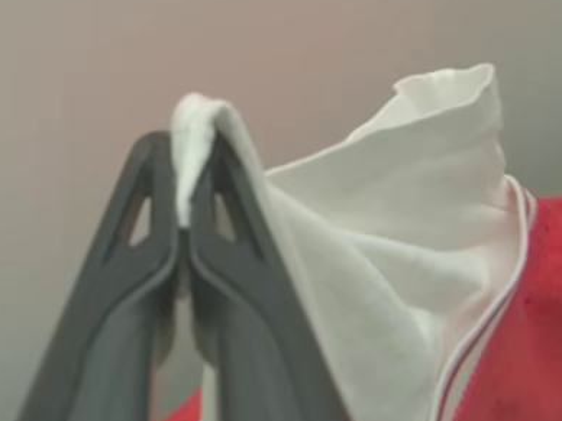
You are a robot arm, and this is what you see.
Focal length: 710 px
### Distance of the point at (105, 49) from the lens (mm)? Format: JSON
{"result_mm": 359}

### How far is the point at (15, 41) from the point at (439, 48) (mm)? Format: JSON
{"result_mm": 263}

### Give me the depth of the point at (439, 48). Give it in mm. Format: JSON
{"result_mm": 456}

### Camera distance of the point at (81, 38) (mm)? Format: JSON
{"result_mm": 350}

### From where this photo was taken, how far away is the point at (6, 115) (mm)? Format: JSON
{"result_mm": 352}

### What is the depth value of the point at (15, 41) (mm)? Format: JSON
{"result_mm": 335}

